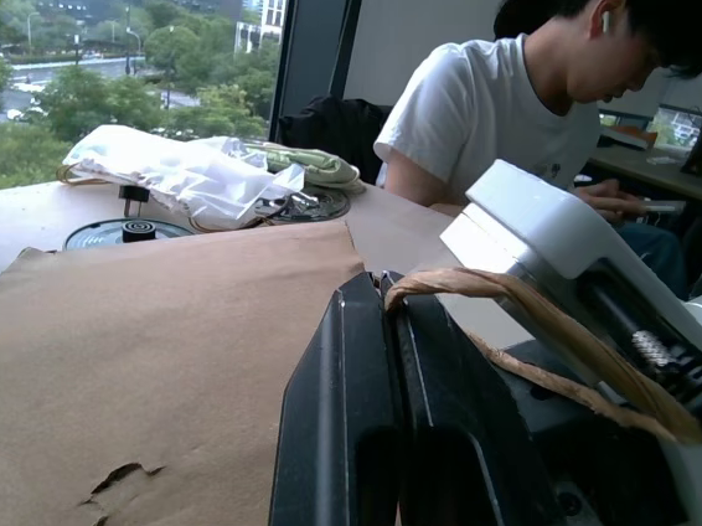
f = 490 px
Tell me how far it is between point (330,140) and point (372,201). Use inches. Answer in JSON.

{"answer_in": 6.9}

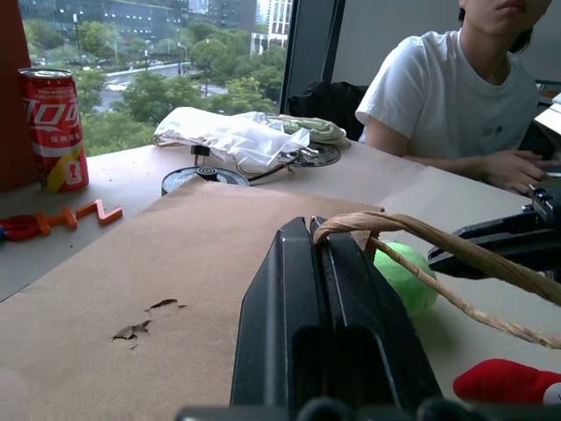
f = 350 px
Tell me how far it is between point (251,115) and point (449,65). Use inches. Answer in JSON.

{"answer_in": 19.3}

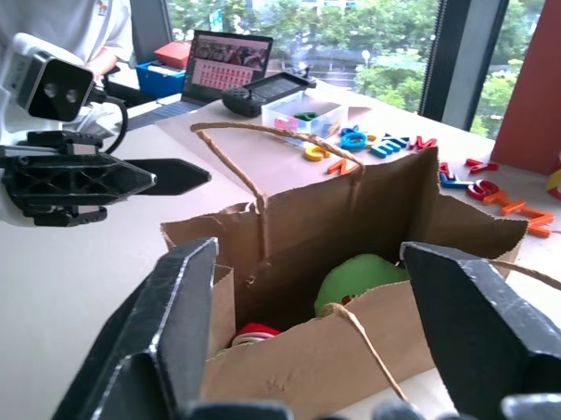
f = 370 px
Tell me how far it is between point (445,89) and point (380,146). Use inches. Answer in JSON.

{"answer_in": 13.3}

